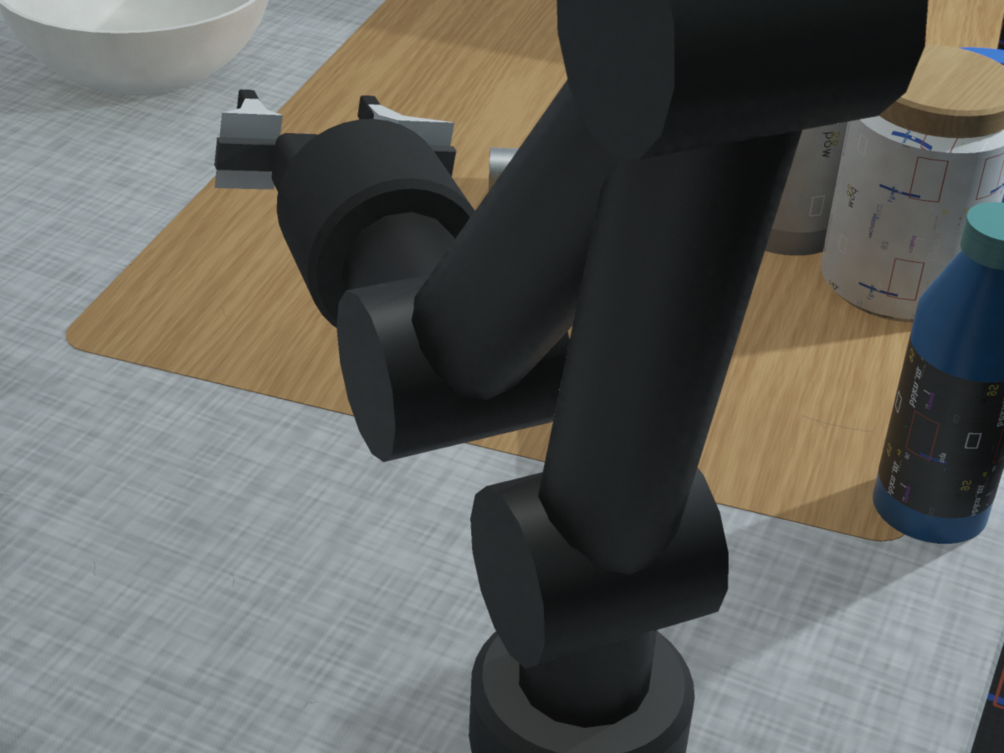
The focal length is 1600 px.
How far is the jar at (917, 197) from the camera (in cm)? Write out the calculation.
Real size ≈ 14.0 cm
Edge pixels: (894, 319), (946, 46)
Size in pixels = √((946 - 894)² + (319 - 46)²) = 278 px
Depth = focal length × real size / size in pixels = 1600 × 14.0 / 278 = 80.6 cm
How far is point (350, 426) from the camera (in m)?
0.745
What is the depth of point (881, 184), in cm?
79.0
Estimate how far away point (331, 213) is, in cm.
61.5
